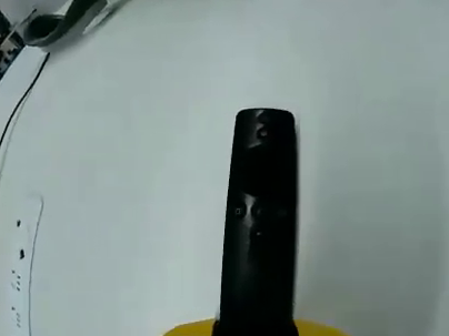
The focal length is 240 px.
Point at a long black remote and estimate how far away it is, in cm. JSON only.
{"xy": [253, 327], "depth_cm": 10.0}
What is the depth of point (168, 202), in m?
0.145
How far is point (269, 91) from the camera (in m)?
0.163
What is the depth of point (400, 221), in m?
0.134
